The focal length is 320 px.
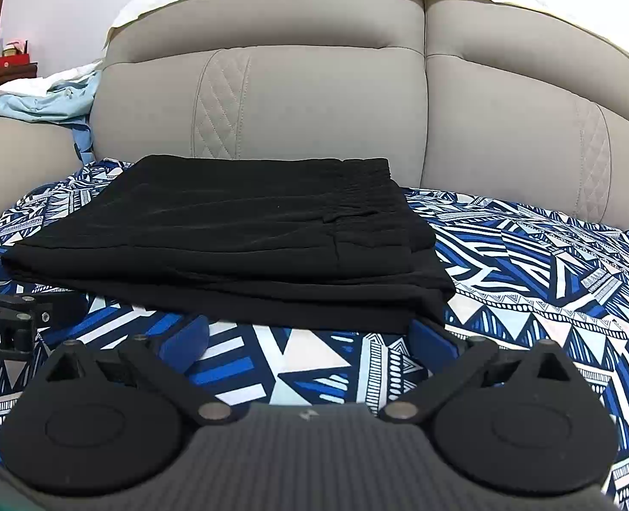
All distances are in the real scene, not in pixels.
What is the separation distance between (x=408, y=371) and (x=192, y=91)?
0.507 metres

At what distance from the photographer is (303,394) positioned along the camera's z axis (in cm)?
11.2

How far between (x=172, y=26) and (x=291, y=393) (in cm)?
64.4

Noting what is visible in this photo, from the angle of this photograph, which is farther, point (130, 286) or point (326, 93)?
point (326, 93)

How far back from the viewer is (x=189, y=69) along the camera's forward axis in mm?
444

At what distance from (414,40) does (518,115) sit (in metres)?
0.205

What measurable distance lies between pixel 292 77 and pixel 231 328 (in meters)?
0.402

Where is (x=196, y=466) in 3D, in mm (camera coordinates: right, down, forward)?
(-19, 35, 41)

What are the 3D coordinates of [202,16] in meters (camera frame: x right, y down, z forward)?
(-0.203, -0.433, 0.434)

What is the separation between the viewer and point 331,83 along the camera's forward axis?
0.413 m

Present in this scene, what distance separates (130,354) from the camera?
0.075 meters

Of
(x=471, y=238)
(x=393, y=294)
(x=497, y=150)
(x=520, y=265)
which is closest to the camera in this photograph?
(x=393, y=294)

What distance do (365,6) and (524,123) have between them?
1.036 ft

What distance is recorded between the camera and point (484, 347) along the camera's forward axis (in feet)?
0.268

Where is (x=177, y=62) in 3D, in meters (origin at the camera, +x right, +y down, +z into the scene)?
(-0.242, -0.339, 0.452)

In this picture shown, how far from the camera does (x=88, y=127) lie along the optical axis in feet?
1.657

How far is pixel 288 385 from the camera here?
116 millimetres

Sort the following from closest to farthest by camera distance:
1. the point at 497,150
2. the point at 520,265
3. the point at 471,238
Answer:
the point at 520,265, the point at 471,238, the point at 497,150

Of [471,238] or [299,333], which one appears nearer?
[299,333]

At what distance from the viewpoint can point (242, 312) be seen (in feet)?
0.484

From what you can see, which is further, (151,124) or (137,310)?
(151,124)

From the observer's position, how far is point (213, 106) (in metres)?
0.438

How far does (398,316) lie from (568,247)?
10.28 inches
